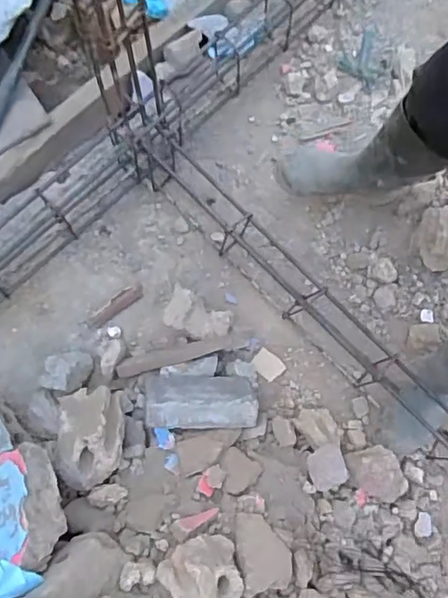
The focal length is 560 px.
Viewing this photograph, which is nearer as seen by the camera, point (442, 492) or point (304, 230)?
point (442, 492)

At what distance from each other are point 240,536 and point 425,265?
672mm

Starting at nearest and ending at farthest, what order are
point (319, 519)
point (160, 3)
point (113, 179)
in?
point (319, 519)
point (113, 179)
point (160, 3)

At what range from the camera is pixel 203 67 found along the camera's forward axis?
53.82 inches

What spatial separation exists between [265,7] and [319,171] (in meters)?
0.449

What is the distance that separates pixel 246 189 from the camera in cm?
132.0

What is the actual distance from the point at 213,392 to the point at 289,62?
2.678ft

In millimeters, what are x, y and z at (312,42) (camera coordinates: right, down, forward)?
(210, -578, 1430)

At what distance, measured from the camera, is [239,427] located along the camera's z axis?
3.423 feet

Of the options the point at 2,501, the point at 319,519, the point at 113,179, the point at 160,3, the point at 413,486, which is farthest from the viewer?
the point at 160,3

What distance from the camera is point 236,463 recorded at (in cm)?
98.5

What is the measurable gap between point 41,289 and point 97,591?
25.71 inches

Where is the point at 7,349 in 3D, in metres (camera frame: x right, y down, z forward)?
(-0.462, 0.118, 1.215)

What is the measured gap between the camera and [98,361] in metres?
1.175

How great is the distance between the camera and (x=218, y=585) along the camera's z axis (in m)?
0.808

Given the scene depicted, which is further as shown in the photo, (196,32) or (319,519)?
(196,32)

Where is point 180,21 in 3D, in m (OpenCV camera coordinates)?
(-0.096, -0.605, 1.397)

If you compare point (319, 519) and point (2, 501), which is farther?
point (319, 519)

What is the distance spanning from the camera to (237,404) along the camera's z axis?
103.3cm

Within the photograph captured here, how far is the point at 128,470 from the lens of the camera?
3.374ft

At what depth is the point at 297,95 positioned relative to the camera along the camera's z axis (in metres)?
1.388

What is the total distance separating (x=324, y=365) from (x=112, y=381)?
0.446 m

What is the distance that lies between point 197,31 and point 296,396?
85.2 cm
